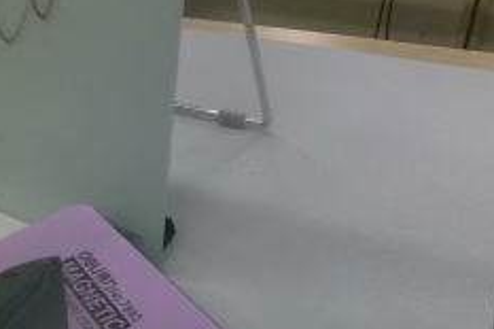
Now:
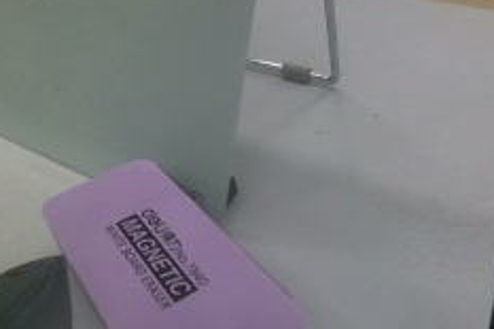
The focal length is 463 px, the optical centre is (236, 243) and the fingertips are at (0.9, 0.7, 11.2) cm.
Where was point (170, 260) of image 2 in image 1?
[105, 298]
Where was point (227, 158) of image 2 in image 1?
[161, 199]
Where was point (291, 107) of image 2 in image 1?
[227, 150]
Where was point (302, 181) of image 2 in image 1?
[236, 219]
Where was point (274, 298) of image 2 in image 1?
out of view
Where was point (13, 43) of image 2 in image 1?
out of view
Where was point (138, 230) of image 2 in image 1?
[74, 272]
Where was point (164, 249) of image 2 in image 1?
[99, 289]
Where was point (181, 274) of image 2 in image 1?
[115, 312]
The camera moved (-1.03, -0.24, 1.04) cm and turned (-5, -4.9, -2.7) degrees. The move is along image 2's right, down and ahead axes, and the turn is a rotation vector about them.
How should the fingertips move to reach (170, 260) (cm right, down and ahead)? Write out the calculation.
Same point in image 1: (105, 298)
Lens distortion: small
With the camera's turn undone = (105, 298) rotated by (5, 4.9, 2.7) degrees = (146, 252)
Shift in x = 146 - 170 = -24 px
Pixels from centre = 146 - 236 = -90 px
Depth = (focal length × move right - pixels from centre × move ahead) / shift = (463 × (-1.03) - (-90) × 1.04) / (-24) = (-476.89 - (-93.6)) / (-24) = -383.29 / (-24) = 16.0 cm
Right of the camera = (x - centre x) × depth / focal length = (170 - 236) × 16.0 / 463 = -2.3 cm
Down from the camera = (y - centre y) × depth / focal length = (260 - 243) × 16.0 / 463 = 0.6 cm
From the fingertips = (right, down, depth) - fingertips = (-2.3, 0.6, 16.0) - (0.9, 0.7, 11.2) = (-3.2, -0.1, 4.8) cm
Between the fingers? no
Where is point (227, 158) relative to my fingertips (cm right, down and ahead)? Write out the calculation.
Same point in image 1: (161, 199)
Lens distortion: small
With the camera's turn undone = (161, 199) rotated by (5, 4.9, 2.7) degrees = (204, 156)
Shift in x = 204 - 227 = -23 px
Pixels from centre = 204 - 236 = -32 px
Depth = (focal length × move right - pixels from centre × move ahead) / shift = (463 × (-1.03) - (-32) × 1.04) / (-23) = (-476.89 - (-33.28)) / (-23) = -443.61 / (-23) = 19.3 cm
Right of the camera = (x - centre x) × depth / focal length = (227 - 236) × 19.3 / 463 = -0.4 cm
Down from the camera = (y - centre y) × depth / focal length = (158 - 243) × 19.3 / 463 = -3.5 cm
From the fingertips = (right, down, depth) - fingertips = (-0.4, -3.5, 19.3) - (0.9, 0.7, 11.2) = (-1.3, -4.2, 8.1) cm
Between the fingers? no
